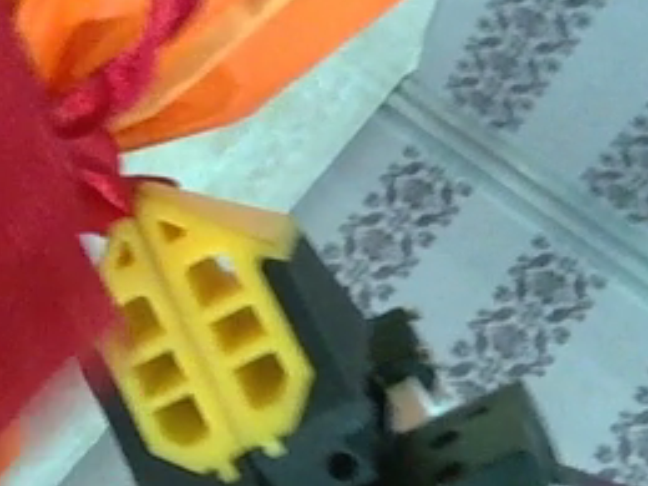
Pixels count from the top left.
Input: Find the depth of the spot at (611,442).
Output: 82.1 cm.
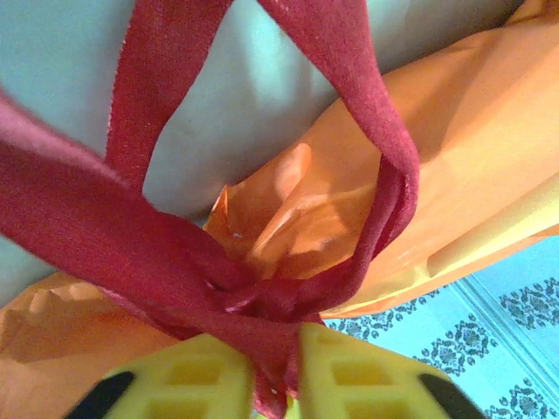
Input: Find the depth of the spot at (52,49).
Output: 5.8 cm.
